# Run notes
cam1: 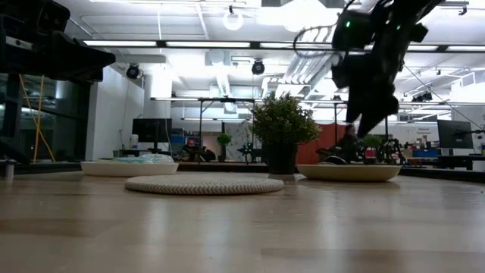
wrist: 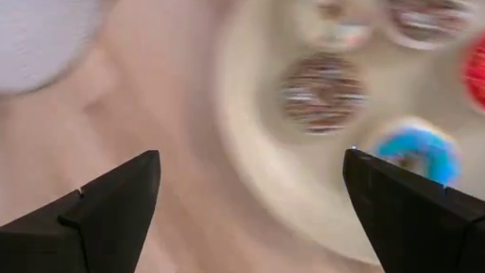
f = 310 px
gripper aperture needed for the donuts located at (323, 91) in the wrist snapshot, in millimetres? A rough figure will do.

47

